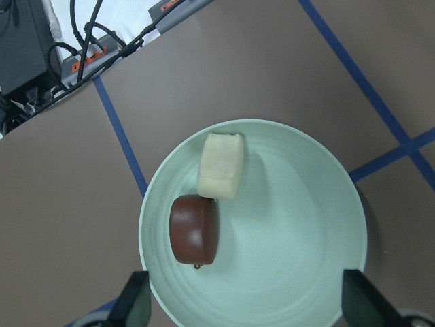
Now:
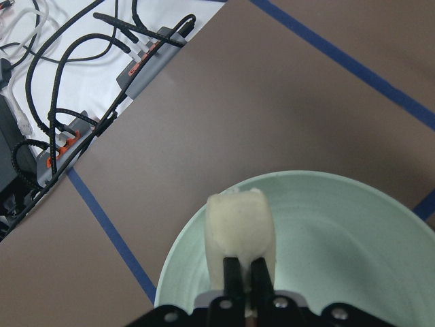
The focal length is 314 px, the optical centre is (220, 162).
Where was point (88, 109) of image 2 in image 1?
[117, 30]
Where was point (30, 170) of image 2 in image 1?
[56, 70]
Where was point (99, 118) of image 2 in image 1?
[126, 41]
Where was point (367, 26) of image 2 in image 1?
[365, 26]
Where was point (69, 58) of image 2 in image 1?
out of view
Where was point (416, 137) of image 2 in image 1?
[370, 122]
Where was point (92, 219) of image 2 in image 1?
[107, 122]
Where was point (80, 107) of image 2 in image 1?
[111, 26]
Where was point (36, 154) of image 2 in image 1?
[62, 58]
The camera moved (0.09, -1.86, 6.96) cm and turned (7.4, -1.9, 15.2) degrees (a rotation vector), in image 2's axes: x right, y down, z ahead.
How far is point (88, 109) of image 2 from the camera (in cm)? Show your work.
In image 1: (117, 30)
Lens distortion: small
With the camera's turn undone = (117, 30) rotated by (-7.4, 1.9, -15.2) degrees = (108, 104)
Parallax in x = 108 - 88 = 20 px
Pixels from centre = 108 - 220 = -112 px
Depth = (focal length × move right - pixels from centre × move ahead) / parallax = (314 × 0.09 - (-112) × 6.96) / 20 = (28.26 - (-779.52)) / 20 = 807.78 / 20 = 40.4 cm
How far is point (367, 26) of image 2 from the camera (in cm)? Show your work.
In image 1: (365, 26)
Lens distortion: small
With the camera's turn undone = (365, 26) rotated by (-7.4, 1.9, -15.2) degrees = (335, 37)
Parallax in x = 335 - 367 = -32 px
Pixels from centre = 335 - 220 = 115 px
Depth = (focal length × move right - pixels from centre × move ahead) / parallax = (314 × 0.09 - 115 × 6.96) / (-32) = (28.26 - 800.4) / (-32) = -772.14 / (-32) = 24.1 cm
